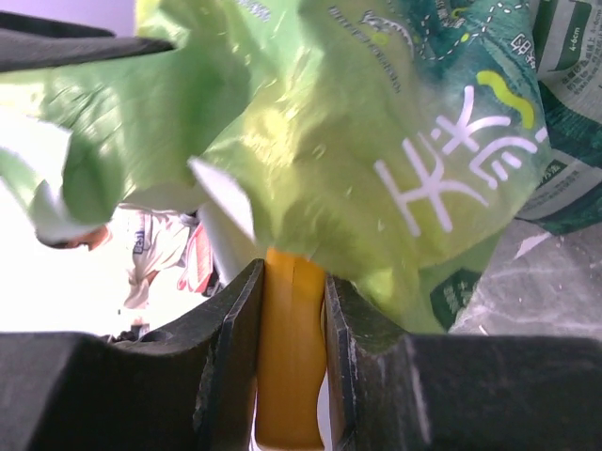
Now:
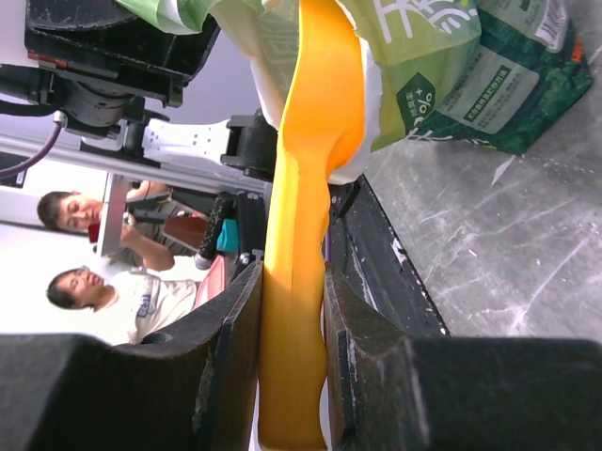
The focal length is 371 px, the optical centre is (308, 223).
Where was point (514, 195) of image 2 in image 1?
[542, 284]
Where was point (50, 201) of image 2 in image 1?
hidden
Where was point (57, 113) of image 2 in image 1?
out of view
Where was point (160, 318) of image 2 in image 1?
[161, 256]
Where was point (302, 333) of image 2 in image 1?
moved
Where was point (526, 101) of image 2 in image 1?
[581, 198]
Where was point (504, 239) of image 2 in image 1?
[524, 333]
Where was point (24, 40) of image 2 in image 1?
out of view
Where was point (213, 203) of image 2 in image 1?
hidden
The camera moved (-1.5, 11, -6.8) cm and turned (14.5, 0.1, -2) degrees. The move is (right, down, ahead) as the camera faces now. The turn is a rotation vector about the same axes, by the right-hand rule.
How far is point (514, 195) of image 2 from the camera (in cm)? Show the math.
In image 1: (542, 284)
Lens distortion: small
Corrected for the turn = (542, 284) rotated by (-14.5, -0.1, 2) degrees = (556, 396)
Shift in y = 396 - 195 = 201 px
Pixels from centre = 396 - 223 = 173 px
Depth = (focal length · move down - pixels from centre · move ahead) / shift = (371 · 11 - 173 · (-6.8)) / 201 = (4081 - (-1176.4)) / 201 = 5257.4 / 201 = 26.2 cm
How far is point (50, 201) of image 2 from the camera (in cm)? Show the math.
In image 1: hidden, so can't triangulate
Estimated depth ≈ 147.6 cm
